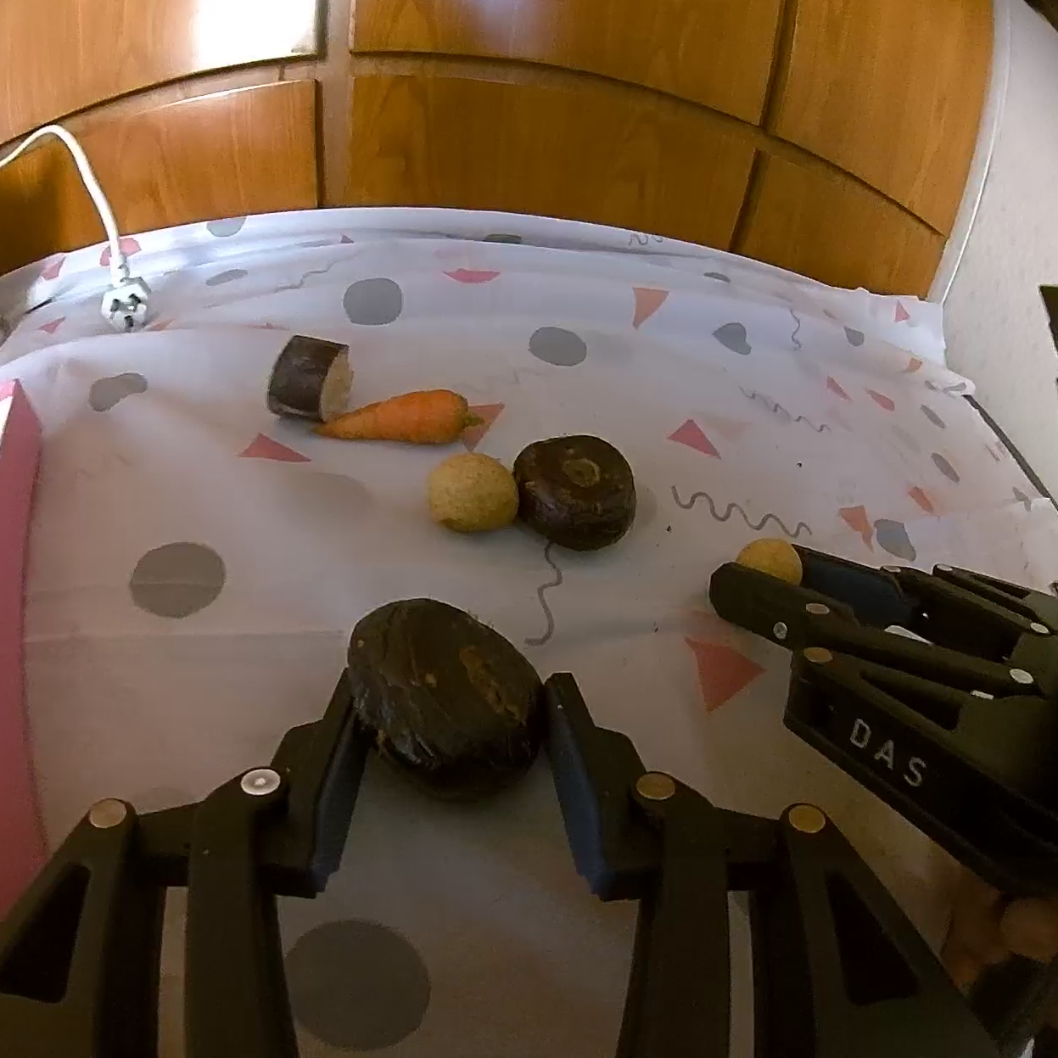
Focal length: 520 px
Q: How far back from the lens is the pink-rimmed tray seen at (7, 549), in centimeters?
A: Approximately 11.9 centimeters.
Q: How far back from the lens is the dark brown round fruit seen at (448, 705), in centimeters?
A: Approximately 9.6 centimeters.
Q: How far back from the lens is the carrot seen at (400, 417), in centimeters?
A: Approximately 18.6 centimeters.
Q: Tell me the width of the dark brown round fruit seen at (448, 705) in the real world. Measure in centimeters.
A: Approximately 4.7 centimeters.
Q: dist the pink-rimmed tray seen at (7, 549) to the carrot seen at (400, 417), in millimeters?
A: Approximately 146 millimeters.
